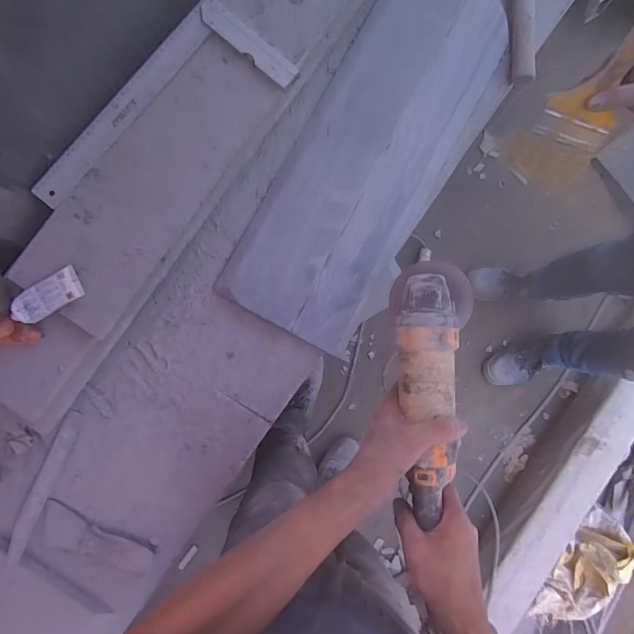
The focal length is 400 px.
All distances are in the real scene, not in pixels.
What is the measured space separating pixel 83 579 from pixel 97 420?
231 millimetres

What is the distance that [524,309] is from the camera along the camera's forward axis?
1.322 metres

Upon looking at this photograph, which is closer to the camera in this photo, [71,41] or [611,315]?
[71,41]

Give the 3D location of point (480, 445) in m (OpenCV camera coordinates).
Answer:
(0.557, 0.437, 1.360)

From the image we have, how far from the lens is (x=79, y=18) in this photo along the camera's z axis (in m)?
0.449

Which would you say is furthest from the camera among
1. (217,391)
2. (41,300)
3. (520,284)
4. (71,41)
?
(520,284)

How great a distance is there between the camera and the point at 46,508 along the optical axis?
59.4cm

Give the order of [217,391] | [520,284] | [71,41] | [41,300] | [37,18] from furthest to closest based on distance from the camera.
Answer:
[520,284] > [217,391] > [41,300] > [71,41] > [37,18]

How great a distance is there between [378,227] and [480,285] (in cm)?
86.1

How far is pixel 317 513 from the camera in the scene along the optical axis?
0.395 m

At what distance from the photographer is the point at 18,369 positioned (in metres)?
0.535

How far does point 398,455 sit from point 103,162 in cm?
52.3

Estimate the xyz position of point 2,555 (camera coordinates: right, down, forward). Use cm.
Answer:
(-45.8, 34.7, 59.0)

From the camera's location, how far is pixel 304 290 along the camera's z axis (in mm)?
589

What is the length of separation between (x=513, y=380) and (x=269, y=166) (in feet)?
3.482

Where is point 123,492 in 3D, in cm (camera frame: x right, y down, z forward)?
(-28.7, 26.1, 59.9)

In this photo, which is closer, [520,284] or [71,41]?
[71,41]

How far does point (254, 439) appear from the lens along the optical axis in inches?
23.83

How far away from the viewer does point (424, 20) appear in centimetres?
60.8

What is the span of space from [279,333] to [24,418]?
1.207 ft

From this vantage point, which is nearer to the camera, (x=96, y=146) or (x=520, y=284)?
(x=96, y=146)

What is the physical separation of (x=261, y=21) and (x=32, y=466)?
28.46 inches

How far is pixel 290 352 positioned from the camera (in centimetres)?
60.6
